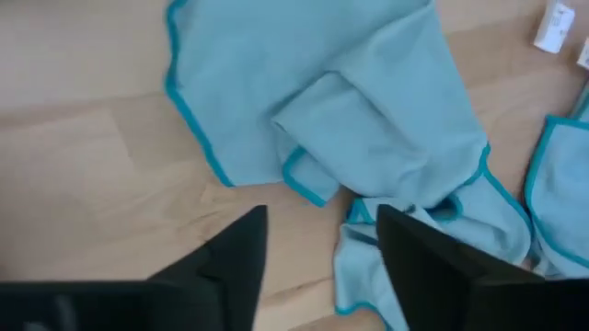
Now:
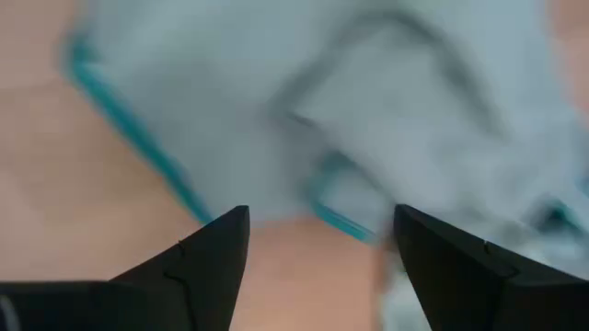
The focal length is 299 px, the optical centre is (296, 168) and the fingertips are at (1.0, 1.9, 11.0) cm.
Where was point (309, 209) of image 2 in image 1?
[281, 177]
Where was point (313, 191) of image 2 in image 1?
[284, 167]
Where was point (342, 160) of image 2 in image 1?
[305, 152]
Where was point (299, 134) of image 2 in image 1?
[278, 133]
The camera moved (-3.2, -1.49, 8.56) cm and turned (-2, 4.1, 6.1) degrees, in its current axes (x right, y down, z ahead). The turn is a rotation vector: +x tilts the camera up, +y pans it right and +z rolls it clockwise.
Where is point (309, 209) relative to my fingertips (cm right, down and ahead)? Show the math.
In image 1: (281, 177)
Lens distortion: small
With the camera's turn undone = (281, 177) rotated by (2, -4.1, -6.1) degrees = (260, 169)
Disparity in x = 260 - 309 = -49 px
Pixels from centre = 260 - 296 = -36 px
Depth = (focal length * move right - pixels from centre * move ahead) / disparity = (299 * (-3.2) - (-36) * 8.56) / (-49) = (-956.8 - (-308.16)) / (-49) = -648.64 / (-49) = 13.2 cm
Right of the camera = (x - centre x) * depth / focal length = (309 - 296) * 13.2 / 299 = 0.6 cm
Down from the camera = (y - centre y) * depth / focal length = (209 - 168) * 13.2 / 299 = 1.8 cm
Offset = (right, down, depth) - fingertips = (0.6, 1.8, 13.2) - (1.0, 1.9, 11.0) = (-0.4, -0.1, 2.2) cm
Between the fingers? no
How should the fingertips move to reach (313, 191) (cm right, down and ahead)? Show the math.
In image 1: (284, 167)
Lens distortion: small
With the camera's turn undone = (284, 167) rotated by (2, -4.1, -6.1) degrees = (262, 159)
Disparity in x = 262 - 313 = -51 px
Pixels from centre = 262 - 296 = -34 px
Depth = (focal length * move right - pixels from centre * move ahead) / disparity = (299 * (-3.2) - (-34) * 8.56) / (-51) = (-956.8 - (-291.04)) / (-51) = -665.76 / (-51) = 13.1 cm
Right of the camera = (x - centre x) * depth / focal length = (313 - 296) * 13.1 / 299 = 0.7 cm
Down from the camera = (y - centre y) * depth / focal length = (191 - 168) * 13.1 / 299 = 1.0 cm
Offset = (right, down, depth) - fingertips = (0.7, 1.0, 13.1) - (1.0, 1.9, 11.0) = (-0.3, -0.9, 2.1) cm
Between the fingers? no
